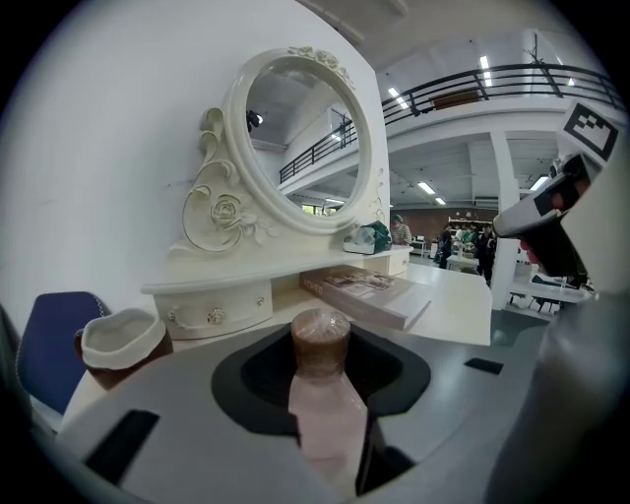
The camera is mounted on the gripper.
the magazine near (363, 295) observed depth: 0.24 m
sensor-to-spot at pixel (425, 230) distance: 4.36 m
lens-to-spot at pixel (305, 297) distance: 0.32 m
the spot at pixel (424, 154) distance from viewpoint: 2.10 m
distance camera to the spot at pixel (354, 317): 0.23 m
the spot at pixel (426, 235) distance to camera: 4.35 m
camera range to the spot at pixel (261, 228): 0.31 m
